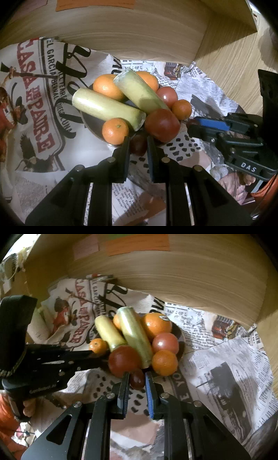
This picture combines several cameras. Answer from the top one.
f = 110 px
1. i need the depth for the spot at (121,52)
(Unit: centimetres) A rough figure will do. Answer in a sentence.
Along the camera's viewing axis, the spot at (121,52) is 28 centimetres out.
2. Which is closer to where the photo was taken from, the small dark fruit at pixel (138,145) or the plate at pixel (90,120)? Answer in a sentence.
Comparing how far the small dark fruit at pixel (138,145) and the plate at pixel (90,120) are from the camera, the nearer is the small dark fruit.
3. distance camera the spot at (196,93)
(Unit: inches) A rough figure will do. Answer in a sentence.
The depth of the spot at (196,93) is 12 inches.
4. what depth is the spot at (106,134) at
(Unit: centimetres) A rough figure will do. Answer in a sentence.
The depth of the spot at (106,134) is 12 centimetres.
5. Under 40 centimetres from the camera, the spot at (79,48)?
Yes
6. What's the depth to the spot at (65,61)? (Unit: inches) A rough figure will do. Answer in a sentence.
Seen from the camera, the spot at (65,61) lies at a depth of 6 inches.
